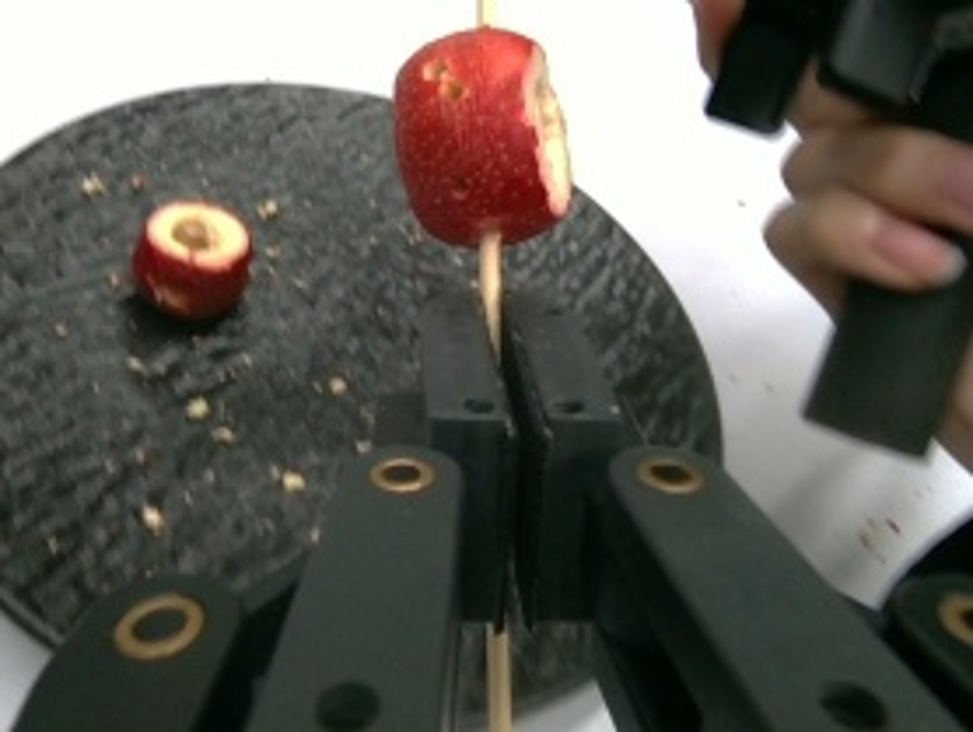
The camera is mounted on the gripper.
To shove the round black plate seen at [40, 401] toward the middle of the image, which side of it do you press on, right or left?

left

Starting at the middle of the photo, does the path to the round black plate seen at [40, 401] head towards or away from the left border?

towards

